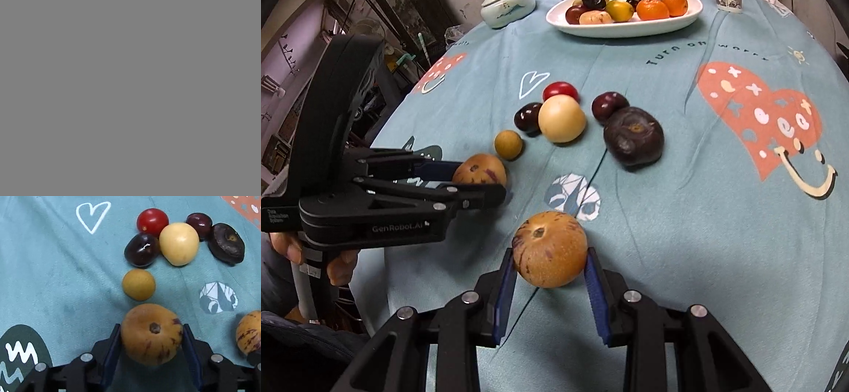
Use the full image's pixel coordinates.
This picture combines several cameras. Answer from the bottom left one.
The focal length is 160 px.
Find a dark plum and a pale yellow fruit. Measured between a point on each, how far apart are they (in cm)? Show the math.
Dark plum: pixel (141, 250), depth ≈ 13.0 cm
Pale yellow fruit: pixel (179, 243), depth ≈ 12.9 cm
Difference in the image plane ≈ 3.2 cm
Depth difference = 13.0 - 12.9 = 0.1 cm
Distance = √(difference in the image plane² + depth difference²) = √(3.2² + 0.1²) = 3.2 cm
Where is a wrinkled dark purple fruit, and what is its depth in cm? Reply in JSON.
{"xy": [226, 243], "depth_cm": 14.6}
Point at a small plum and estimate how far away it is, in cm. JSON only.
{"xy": [199, 222], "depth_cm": 15.0}
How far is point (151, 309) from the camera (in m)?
0.109
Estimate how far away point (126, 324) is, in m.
0.106
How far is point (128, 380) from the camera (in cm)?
11.3
